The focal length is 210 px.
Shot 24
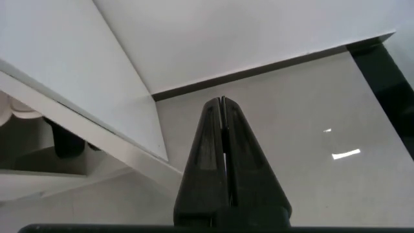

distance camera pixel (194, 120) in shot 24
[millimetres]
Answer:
Roughly 957mm
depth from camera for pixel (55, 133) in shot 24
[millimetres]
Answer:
Roughly 524mm
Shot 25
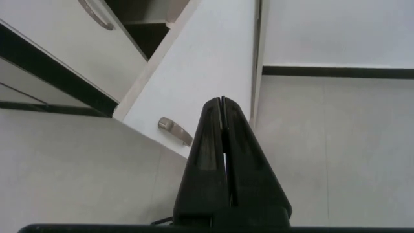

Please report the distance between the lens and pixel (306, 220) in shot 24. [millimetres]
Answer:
Roughly 839mm
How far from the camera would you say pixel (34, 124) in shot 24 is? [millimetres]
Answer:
Roughly 559mm
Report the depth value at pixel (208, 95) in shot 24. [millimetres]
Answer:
Roughly 979mm
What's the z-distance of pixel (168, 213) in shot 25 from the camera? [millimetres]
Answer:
Roughly 925mm
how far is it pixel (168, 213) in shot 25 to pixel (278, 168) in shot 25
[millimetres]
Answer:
Roughly 510mm
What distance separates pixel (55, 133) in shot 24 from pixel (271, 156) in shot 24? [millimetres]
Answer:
Roughly 772mm
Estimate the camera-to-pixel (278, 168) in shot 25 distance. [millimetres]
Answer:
Roughly 869mm
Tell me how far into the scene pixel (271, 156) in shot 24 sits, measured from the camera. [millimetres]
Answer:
Roughly 906mm
